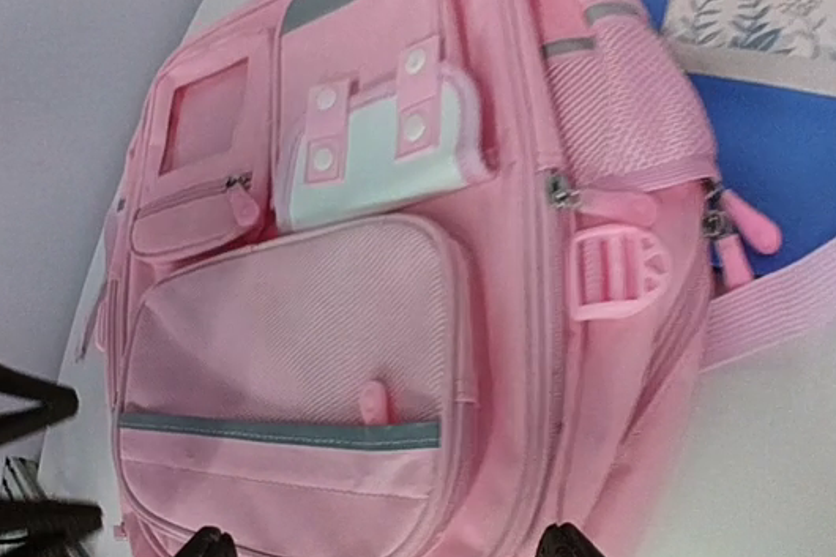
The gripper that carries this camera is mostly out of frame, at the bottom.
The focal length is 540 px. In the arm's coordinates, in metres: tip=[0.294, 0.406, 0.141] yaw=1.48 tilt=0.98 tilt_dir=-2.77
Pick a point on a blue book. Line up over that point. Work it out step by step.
Blue book: pixel (783, 152)
Where the gripper would land: (567, 511)
Gap right in the image ≈ 0.112 m
Gap up in the image ≈ 0.135 m
Image right, in the arm's axes = (cos(yaw), sin(yaw)) = (cos(1.48), sin(1.48)) = (0.091, 0.996)
Image up, in the arm's axes = (-sin(yaw), cos(yaw)) = (-0.996, 0.091)
Move = gap right * image right + gap up * image up = 0.112 * (0.091, 0.996) + 0.135 * (-0.996, 0.091) = (-0.124, 0.124) m
Goal = tip + move = (0.294, 0.406) + (-0.124, 0.124) = (0.170, 0.530) m
Length of the move = sqrt((-0.124)^2 + 0.124^2) = 0.175 m
Already lined up (within 0.02 m)? 0.175 >= 0.02, so no
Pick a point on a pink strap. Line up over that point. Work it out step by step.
Pink strap: pixel (814, 278)
Where the gripper would land: (567, 511)
Gap right in the image ≈ 0.109 m
Gap up in the image ≈ 0.076 m
Image right, in the arm's axes = (cos(yaw), sin(yaw)) = (cos(1.48), sin(1.48)) = (0.091, 0.996)
Image up, in the arm's axes = (-sin(yaw), cos(yaw)) = (-0.996, 0.091)
Move = gap right * image right + gap up * image up = 0.109 * (0.091, 0.996) + 0.076 * (-0.996, 0.091) = (-0.066, 0.115) m
Goal = tip + move = (0.294, 0.406) + (-0.066, 0.115) = (0.228, 0.521) m
Length of the move = sqrt((-0.066)^2 + 0.115^2) = 0.133 m
Already lined up (within 0.02 m)? 0.133 >= 0.02, so no
